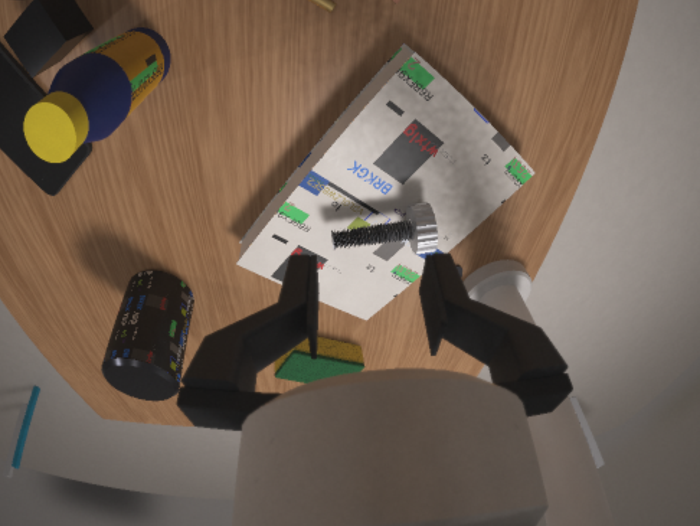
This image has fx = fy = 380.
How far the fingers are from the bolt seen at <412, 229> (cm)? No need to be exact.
16
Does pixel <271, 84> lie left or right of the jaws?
left
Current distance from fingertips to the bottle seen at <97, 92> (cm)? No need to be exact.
15
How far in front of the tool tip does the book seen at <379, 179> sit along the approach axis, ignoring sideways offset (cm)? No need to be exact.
15
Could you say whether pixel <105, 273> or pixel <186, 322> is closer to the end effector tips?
pixel <186, 322>
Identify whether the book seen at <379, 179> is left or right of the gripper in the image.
right
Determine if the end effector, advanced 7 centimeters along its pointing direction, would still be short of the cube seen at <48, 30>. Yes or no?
Yes.
